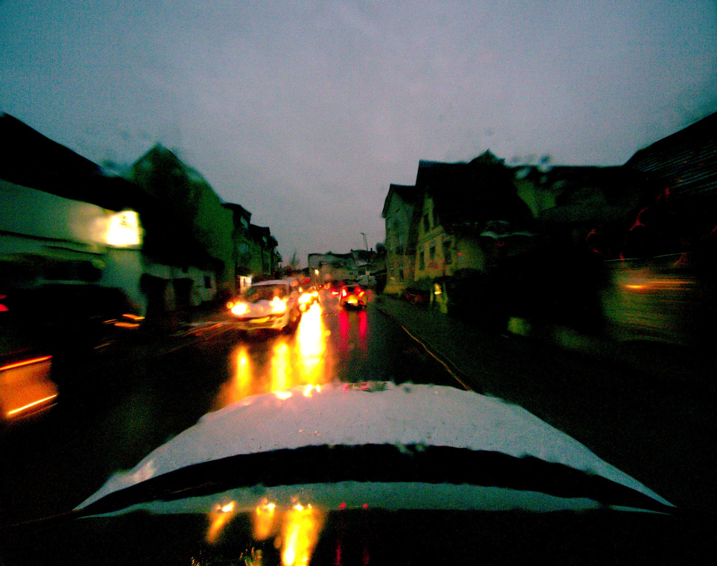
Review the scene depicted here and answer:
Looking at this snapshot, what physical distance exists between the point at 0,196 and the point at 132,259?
4.64m

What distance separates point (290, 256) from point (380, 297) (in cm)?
2811

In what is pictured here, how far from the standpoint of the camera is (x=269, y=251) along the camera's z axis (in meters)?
39.5

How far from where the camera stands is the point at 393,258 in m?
32.9

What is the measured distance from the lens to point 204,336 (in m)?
8.81

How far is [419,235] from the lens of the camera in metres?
20.2

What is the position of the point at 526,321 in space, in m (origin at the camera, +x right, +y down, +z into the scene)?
(4.09, 0.98, 6.73)

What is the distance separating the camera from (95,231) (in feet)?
33.6

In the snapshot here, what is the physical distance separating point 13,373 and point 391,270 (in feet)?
108

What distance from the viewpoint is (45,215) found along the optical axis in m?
8.63

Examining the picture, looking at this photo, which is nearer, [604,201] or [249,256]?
[604,201]

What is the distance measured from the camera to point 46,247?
8.70 meters

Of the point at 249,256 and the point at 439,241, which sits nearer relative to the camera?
the point at 439,241

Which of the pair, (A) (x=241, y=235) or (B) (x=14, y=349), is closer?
(B) (x=14, y=349)

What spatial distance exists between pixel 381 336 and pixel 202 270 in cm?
1781

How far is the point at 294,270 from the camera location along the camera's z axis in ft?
156

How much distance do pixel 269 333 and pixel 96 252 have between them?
8.07 meters

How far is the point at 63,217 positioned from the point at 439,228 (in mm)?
16519

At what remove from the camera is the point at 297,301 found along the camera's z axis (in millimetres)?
10887

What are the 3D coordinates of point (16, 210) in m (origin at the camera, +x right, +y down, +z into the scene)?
(-10.19, -2.06, 7.87)

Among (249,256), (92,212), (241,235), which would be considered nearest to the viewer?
(92,212)

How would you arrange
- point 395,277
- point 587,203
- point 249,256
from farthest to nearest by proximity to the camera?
point 395,277 → point 249,256 → point 587,203

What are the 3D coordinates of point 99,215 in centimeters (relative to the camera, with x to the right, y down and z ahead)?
(-1030, -256, 1047)
